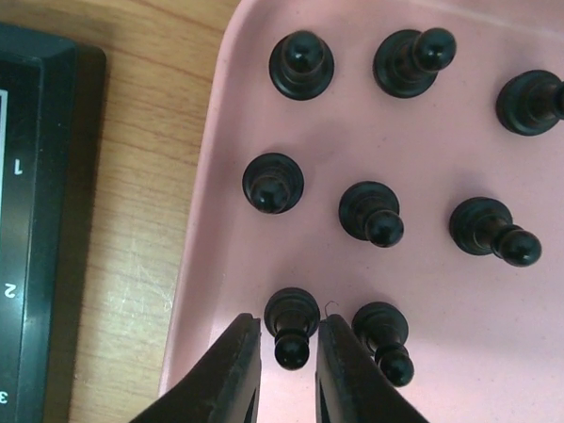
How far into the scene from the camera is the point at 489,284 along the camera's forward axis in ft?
0.337

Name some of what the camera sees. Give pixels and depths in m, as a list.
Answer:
- black pawn (291,309): 0.098 m
- pink tray (428,291): 0.104 m

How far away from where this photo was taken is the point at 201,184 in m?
0.086

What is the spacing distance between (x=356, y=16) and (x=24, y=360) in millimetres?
121

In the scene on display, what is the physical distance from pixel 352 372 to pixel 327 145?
0.054 m

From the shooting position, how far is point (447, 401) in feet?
0.367

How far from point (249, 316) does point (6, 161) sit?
0.219ft

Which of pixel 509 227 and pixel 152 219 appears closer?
pixel 509 227

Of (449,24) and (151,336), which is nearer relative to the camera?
(449,24)

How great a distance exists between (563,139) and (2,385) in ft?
0.526

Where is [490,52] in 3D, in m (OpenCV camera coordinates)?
(0.051, -0.039, 0.088)

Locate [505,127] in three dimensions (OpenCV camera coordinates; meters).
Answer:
(0.057, -0.021, 0.092)

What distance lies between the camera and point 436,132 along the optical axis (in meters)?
0.093

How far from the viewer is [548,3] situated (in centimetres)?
8.1

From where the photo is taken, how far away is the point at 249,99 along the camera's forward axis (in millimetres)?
91

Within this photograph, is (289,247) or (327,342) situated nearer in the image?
(327,342)

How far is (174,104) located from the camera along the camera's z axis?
9.6cm

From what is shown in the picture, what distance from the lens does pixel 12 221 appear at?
88 millimetres
